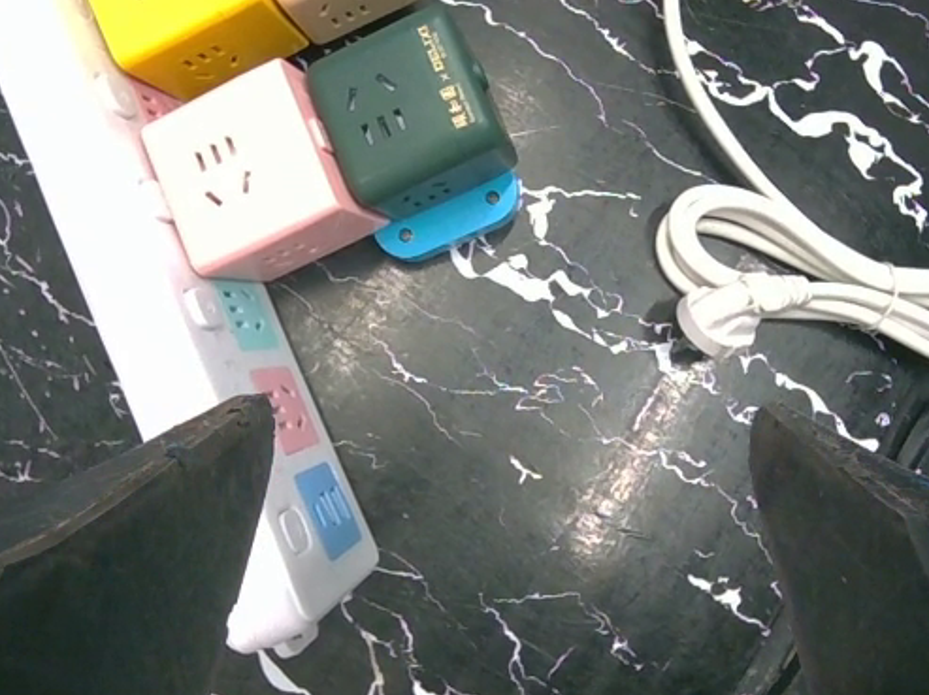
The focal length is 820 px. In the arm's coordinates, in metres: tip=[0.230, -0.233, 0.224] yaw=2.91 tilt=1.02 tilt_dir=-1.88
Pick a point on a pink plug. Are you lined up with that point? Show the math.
Pink plug: pixel (266, 210)
Where the gripper would land if lowered vertically: (450, 425)
Gap right in the picture ≈ -0.069 m
Gap up in the picture ≈ 0.073 m
Picture right, in the arm's axes = (cos(yaw), sin(yaw)) = (cos(2.91), sin(2.91)) = (-0.973, 0.230)
Picture up, in the arm's axes = (-sin(yaw), cos(yaw)) = (-0.230, -0.973)
Move = gap right * picture right + gap up * picture up = -0.069 * (-0.973, 0.230) + 0.073 * (-0.230, -0.973) = (0.050, -0.087) m
Target = tip + move = (0.230, -0.233) + (0.050, -0.087) = (0.280, -0.320) m
Distance to move = sqrt(0.050^2 + (-0.087)^2) = 0.100 m
Lined up (within 0.02 m)? 0.100 >= 0.02, so no
